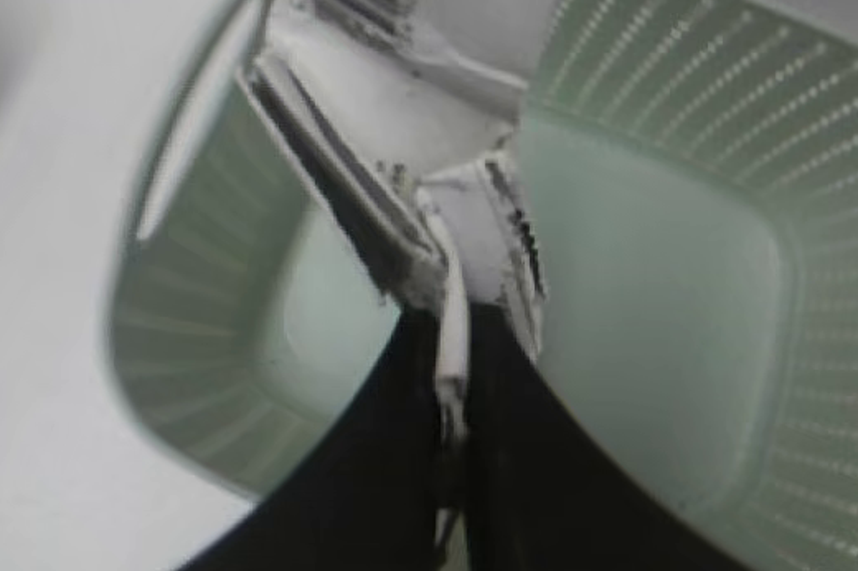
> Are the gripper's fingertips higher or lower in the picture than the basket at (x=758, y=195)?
lower
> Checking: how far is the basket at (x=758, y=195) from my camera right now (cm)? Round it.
25
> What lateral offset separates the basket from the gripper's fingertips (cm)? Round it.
10 to the right
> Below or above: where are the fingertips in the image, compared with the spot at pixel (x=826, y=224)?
below
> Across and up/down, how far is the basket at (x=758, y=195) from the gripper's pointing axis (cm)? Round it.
10 to the right, 3 down
